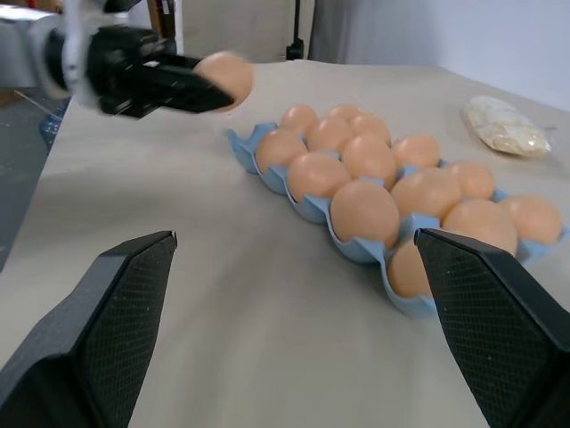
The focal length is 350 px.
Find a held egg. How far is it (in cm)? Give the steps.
Pixel: (224, 75)
Endpoints: (216, 53), (240, 103)
Size in the image = sqrt((240 - 216)^2 + (103 - 53)^2) = 55 px
Physical size ≈ 3.8 cm
Distance from the camera = focal length * physical size / size in the image = 350 * 3.8 / 55 = 24.2 cm
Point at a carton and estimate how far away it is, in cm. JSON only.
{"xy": [247, 148], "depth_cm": 28.9}
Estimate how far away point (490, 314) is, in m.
0.07
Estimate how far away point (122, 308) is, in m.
0.07
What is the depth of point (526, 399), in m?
0.06
